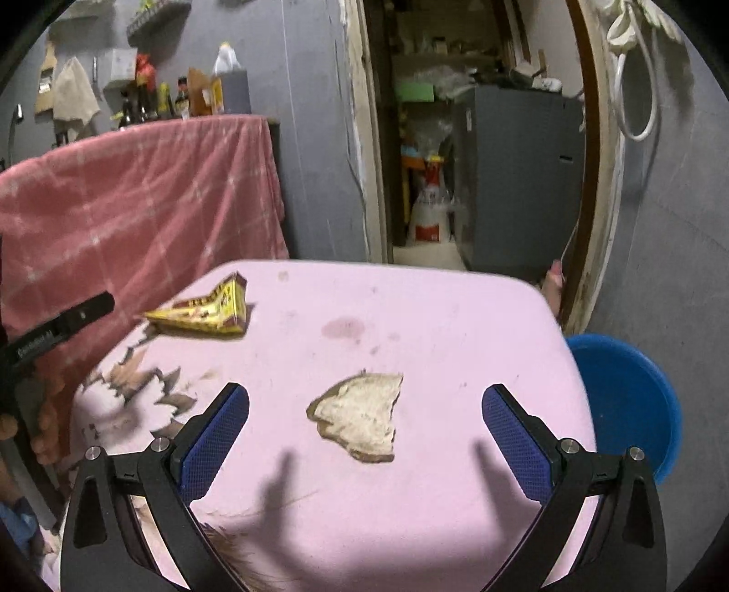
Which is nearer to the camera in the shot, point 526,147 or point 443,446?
point 443,446

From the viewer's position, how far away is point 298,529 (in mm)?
102

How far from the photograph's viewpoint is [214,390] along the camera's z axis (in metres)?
0.187

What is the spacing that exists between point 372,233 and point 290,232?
0.815 ft

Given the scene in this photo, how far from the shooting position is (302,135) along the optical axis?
640 mm

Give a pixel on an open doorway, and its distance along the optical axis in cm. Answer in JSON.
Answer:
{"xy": [479, 160], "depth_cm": 88.4}

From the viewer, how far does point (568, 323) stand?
2.635 feet

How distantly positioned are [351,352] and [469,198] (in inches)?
43.81

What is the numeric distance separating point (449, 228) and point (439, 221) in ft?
0.253

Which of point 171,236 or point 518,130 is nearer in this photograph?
point 171,236

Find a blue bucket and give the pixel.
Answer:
(624,401)

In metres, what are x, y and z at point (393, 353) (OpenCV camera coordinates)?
(0.024, 0.038, 0.211)

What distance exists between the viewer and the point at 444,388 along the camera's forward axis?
17.6 cm

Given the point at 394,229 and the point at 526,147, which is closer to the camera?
the point at 526,147

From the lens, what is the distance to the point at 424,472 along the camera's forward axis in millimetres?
127

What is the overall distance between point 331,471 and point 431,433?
61mm

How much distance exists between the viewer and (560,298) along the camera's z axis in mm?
853

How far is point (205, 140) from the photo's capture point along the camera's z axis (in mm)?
382

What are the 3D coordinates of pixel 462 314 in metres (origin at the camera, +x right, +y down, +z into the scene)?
(0.092, 0.010, 0.244)
